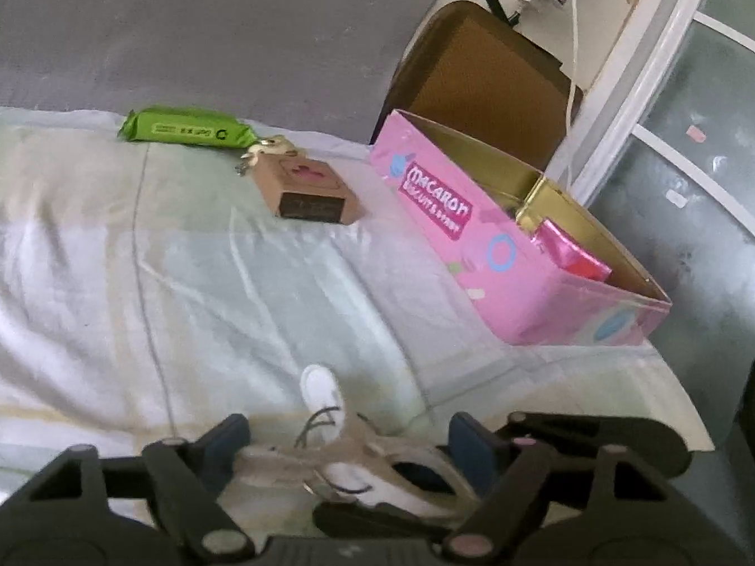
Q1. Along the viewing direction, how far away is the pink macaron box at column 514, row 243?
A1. Looks like 27.8 cm.

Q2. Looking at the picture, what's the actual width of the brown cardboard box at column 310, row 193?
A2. About 7.6 cm.

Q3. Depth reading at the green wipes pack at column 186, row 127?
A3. The green wipes pack at column 186, row 127 sits about 29.7 cm away.

